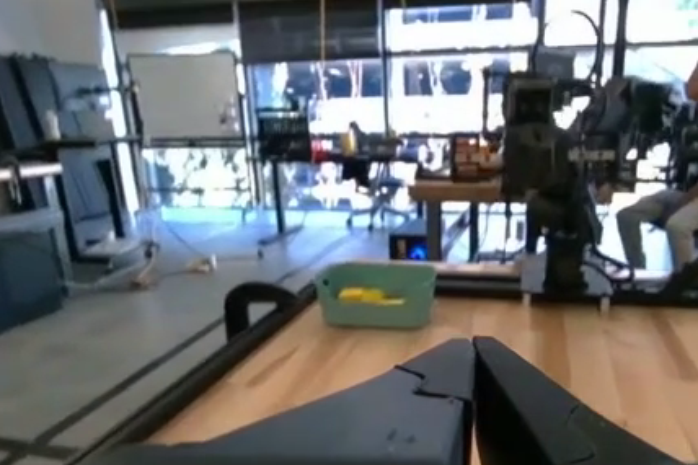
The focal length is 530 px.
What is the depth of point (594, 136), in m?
0.584
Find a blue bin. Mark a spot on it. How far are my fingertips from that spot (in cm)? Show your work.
Where the fingertips would meet: pixel (468, 362), depth ≈ 11.0 cm
Blue bin: pixel (361, 312), depth ≈ 67.7 cm
Ahead = object depth - fingertip depth = 67.7 - 11.0 = 56.7 cm
Right of the fingertips ≈ -8.5 cm
Down from the fingertips ≈ 3.5 cm
Straight-line distance = sqrt(ahead^2 + right^2 + down^2) = sqrt(56.7^2 + (-8.5)^2 + 3.5^2) = 57.4 cm
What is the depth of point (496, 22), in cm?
430.1
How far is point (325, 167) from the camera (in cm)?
478.4
